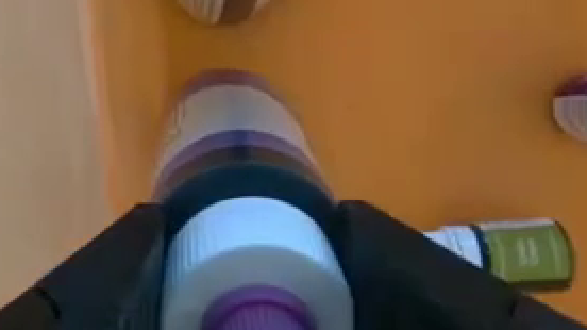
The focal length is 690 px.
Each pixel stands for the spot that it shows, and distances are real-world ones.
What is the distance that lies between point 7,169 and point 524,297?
15.0 cm

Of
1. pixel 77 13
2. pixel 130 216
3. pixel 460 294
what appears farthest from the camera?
pixel 77 13

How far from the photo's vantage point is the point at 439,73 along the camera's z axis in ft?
0.654

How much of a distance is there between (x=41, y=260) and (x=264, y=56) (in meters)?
0.085

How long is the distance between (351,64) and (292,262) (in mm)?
114

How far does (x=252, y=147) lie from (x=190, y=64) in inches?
3.31

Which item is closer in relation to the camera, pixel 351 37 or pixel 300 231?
pixel 300 231

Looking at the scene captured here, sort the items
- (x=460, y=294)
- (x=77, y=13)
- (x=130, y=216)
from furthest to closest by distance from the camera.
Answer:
(x=77, y=13)
(x=130, y=216)
(x=460, y=294)

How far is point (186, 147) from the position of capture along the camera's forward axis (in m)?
0.122

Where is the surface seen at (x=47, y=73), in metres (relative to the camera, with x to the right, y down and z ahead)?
(-0.069, -0.026, 0.185)

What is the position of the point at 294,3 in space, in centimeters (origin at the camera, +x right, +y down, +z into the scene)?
(0.0, -4.5, 19.3)

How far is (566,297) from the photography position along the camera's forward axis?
0.207 meters

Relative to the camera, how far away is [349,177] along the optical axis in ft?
0.648

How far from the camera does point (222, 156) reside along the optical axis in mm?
110

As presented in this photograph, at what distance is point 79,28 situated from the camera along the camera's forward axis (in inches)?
7.32

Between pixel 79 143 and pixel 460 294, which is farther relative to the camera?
pixel 79 143

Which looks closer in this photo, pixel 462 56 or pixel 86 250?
pixel 86 250

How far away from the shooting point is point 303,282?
0.301 ft

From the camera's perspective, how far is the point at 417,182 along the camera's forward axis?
0.657 ft

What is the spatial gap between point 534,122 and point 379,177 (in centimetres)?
4.6

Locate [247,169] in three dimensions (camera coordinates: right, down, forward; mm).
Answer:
(-7, 1, 104)

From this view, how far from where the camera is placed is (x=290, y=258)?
3.57 inches
